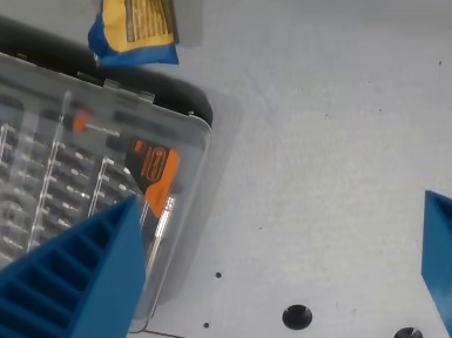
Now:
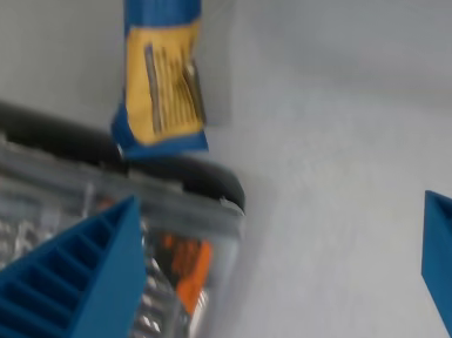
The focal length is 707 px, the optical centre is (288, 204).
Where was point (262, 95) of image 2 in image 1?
[230, 17]
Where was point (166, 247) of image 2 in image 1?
[136, 150]
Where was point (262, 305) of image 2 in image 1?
[226, 219]
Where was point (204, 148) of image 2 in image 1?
[175, 62]
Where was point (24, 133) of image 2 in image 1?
[9, 42]
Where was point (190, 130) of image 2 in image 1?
[161, 43]
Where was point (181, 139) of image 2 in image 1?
[152, 50]
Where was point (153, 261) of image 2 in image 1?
[124, 168]
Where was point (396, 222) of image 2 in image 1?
[351, 144]
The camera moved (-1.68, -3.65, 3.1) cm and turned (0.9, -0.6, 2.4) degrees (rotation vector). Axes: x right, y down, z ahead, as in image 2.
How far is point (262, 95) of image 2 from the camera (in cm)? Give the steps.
In image 1: (230, 17)
Lens distortion: small
Corrected for the turn = (230, 17) rotated by (-0.9, 0.6, -2.4) degrees = (230, 31)
Parallax in y = 31 - 95 = -64 px
Pixels from centre = 31 - 204 = -173 px
Depth = (focal length × move down - pixels from centre × move ahead) / parallax = (707 × (-3.65) - (-173) × 3.1) / (-64) = (-2580.55 - (-536.3)) / (-64) = -2044.25 / (-64) = 31.9 cm
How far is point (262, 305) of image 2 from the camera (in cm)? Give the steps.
In image 1: (226, 219)
Lens distortion: small
Corrected for the turn = (226, 219) rotated by (-0.9, 0.6, -2.4) degrees = (234, 233)
Parallax in y = 233 - 305 = -72 px
Pixels from centre = 233 - 204 = 29 px
Depth = (focal length × move down - pixels from centre × move ahead) / parallax = (707 × (-3.65) - 29 × 3.1) / (-72) = (-2580.55 - 89.9) / (-72) = -2670.45 / (-72) = 37.1 cm
